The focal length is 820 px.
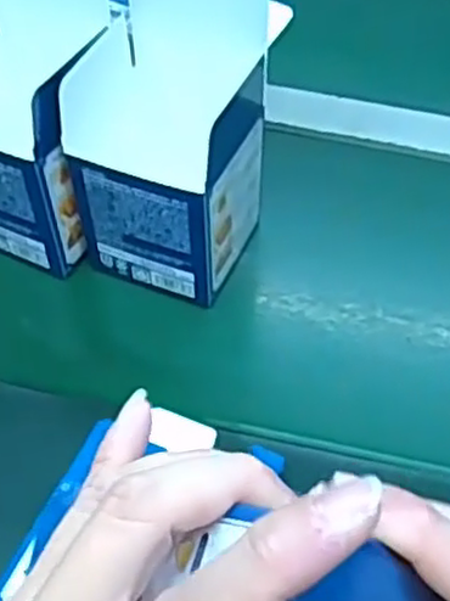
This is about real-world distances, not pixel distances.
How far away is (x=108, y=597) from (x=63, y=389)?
328 millimetres

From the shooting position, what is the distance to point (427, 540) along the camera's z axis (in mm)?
177

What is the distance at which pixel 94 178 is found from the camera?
0.457 m

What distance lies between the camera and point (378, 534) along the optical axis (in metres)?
0.180

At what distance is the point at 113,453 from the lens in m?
0.223

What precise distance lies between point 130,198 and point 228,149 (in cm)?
5.9

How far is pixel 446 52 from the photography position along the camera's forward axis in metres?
0.625

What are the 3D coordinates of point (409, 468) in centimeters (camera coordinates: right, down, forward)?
(9.9, 9.1, 42.9)

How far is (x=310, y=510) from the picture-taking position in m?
0.147

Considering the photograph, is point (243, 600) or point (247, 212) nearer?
point (243, 600)

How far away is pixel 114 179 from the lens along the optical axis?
1.489ft

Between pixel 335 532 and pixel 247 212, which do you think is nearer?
pixel 335 532

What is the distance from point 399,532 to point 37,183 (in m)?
0.335

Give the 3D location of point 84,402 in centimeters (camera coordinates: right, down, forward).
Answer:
(-8.2, 6.0, 48.2)

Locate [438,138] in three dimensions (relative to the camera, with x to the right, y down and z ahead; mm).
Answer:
(149, -112, 581)

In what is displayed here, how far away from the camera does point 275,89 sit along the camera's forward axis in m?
0.611

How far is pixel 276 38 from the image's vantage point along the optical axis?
64.8cm

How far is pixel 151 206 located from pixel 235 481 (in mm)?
290

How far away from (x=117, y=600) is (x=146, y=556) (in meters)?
0.011

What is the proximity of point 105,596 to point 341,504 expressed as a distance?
0.057 m
